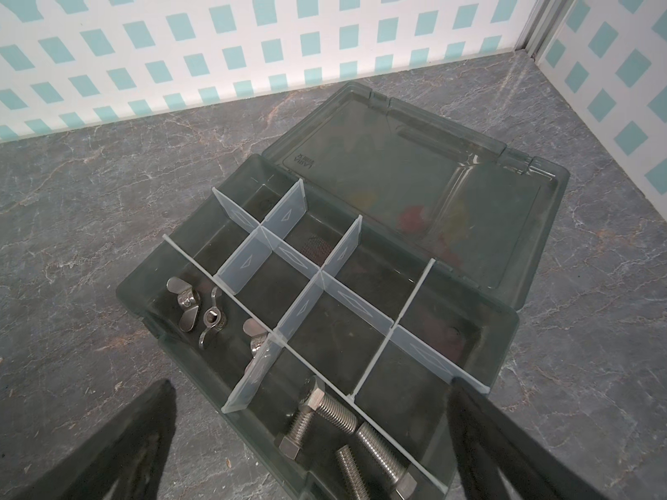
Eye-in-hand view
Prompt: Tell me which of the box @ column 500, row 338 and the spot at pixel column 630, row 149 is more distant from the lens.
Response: spot at pixel column 630, row 149

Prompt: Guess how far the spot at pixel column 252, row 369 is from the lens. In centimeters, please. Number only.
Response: 21.2

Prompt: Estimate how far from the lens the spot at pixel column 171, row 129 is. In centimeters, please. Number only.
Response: 40.4

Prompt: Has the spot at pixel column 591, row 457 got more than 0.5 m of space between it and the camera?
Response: no

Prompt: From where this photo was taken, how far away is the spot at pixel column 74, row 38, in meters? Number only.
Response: 0.351

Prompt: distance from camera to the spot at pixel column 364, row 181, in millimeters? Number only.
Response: 350

